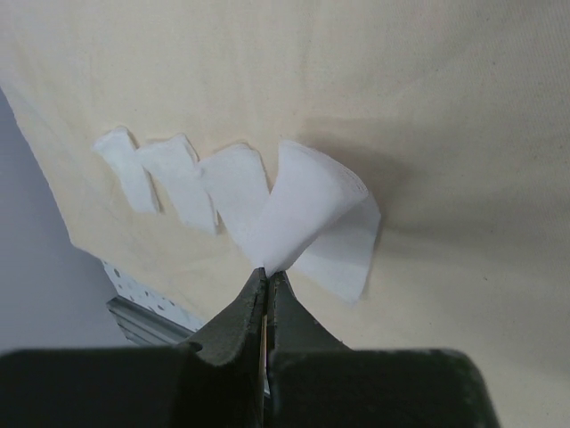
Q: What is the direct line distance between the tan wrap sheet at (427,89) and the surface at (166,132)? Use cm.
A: Around 16.2cm.
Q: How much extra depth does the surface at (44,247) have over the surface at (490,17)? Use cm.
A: Something like 36.6cm.
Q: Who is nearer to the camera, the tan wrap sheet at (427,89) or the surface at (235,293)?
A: The tan wrap sheet at (427,89) is closest.
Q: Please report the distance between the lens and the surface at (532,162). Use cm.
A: Depth: 11.1cm.
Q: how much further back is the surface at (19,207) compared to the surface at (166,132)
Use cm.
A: My estimate is 21.9cm.
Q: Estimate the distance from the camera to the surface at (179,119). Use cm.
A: 20.7cm or so.
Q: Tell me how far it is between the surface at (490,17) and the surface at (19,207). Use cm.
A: It's about 53.1cm.
